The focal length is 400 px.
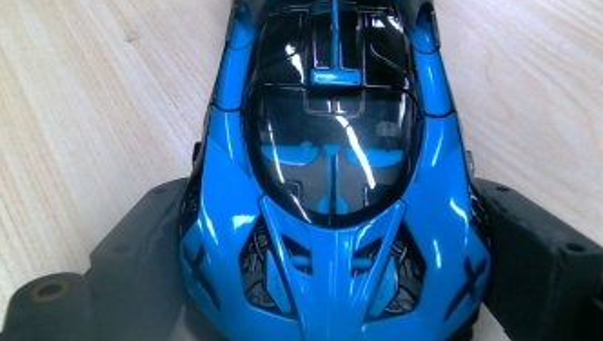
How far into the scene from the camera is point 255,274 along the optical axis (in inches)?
3.26

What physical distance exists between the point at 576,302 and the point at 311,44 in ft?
0.249

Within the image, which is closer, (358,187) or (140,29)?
(358,187)

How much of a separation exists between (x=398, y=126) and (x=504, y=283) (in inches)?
1.57

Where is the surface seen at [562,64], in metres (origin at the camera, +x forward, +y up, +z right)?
(0.144, 0.038, 0.093)

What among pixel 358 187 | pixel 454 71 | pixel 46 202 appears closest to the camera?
pixel 358 187

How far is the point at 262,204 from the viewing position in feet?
0.286

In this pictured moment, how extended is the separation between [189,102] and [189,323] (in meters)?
0.074

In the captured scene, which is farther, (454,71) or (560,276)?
(454,71)

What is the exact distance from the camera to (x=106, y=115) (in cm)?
13.0

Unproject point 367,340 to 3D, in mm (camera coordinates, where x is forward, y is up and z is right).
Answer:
(77, -34, 13)

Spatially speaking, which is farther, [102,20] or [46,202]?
[102,20]

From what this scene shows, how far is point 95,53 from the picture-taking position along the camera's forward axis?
14.6 centimetres

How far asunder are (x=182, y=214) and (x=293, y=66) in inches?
1.78

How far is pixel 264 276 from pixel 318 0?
7.3 centimetres

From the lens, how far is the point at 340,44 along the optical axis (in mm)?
99

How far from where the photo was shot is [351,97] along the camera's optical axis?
94 mm

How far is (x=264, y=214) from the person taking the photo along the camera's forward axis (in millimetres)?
86

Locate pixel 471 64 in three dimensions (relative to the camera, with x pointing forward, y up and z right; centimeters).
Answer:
(14.4, 3.8, 6.1)

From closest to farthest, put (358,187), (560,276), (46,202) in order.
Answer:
1. (560,276)
2. (358,187)
3. (46,202)

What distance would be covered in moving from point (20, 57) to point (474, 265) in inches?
6.56

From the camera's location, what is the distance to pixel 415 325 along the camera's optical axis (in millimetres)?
78

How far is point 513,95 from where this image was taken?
0.136 metres
